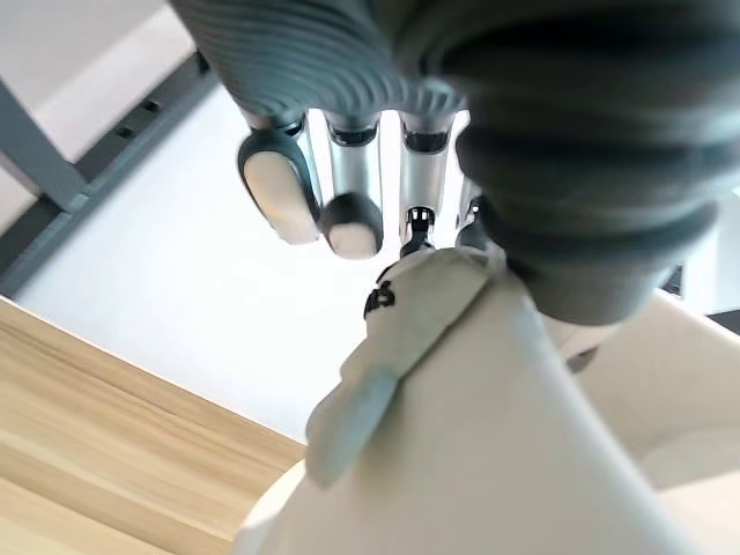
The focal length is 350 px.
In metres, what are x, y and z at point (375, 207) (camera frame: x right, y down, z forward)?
(-0.002, -0.029, 0.126)

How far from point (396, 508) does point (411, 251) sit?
0.281 ft

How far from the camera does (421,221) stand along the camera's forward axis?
0.448ft

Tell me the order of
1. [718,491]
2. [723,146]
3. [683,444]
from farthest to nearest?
[718,491] > [683,444] > [723,146]

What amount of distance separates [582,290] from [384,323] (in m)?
0.04

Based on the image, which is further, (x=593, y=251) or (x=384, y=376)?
(x=384, y=376)

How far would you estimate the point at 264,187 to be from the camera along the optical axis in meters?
0.10

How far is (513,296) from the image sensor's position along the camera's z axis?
0.07 metres

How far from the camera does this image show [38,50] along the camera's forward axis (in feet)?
0.94

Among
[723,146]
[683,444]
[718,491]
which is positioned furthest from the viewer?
[718,491]

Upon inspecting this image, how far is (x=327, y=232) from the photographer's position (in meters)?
0.12

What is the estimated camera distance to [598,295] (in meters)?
0.06

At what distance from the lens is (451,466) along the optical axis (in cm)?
6.0

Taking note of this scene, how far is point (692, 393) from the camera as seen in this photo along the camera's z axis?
7.0 centimetres

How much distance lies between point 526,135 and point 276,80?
4.9cm

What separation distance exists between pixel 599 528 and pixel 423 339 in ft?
0.13

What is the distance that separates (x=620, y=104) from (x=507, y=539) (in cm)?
5.9

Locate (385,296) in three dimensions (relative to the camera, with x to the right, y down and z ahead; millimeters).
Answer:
(1, 2, 84)

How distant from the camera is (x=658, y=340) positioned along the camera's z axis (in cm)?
7.0

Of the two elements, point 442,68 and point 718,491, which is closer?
point 442,68

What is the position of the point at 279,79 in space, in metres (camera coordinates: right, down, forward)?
(-0.020, -0.041, 0.068)
